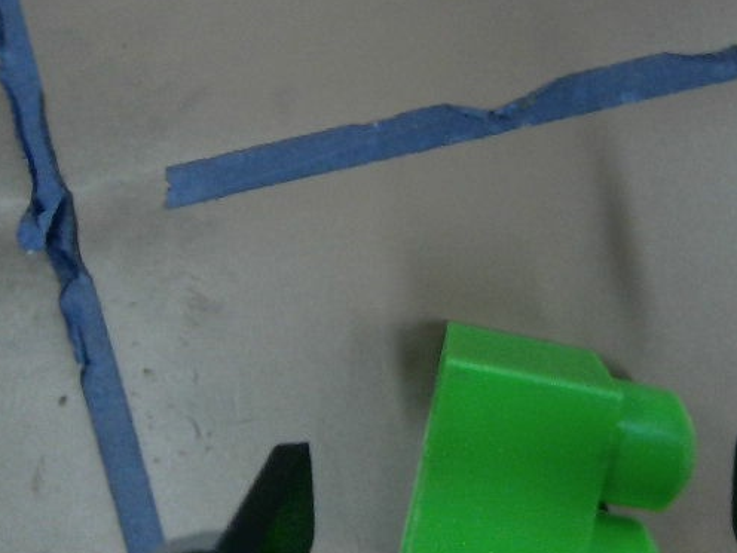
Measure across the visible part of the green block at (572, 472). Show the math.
True size ≈ 5.7 cm
Edges: (425, 442), (676, 494)
Size in the image = √((676 - 425)² + (494 - 442)²) = 256 px
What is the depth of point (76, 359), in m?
0.173
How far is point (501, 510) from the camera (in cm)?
14.1
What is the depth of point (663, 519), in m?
0.176
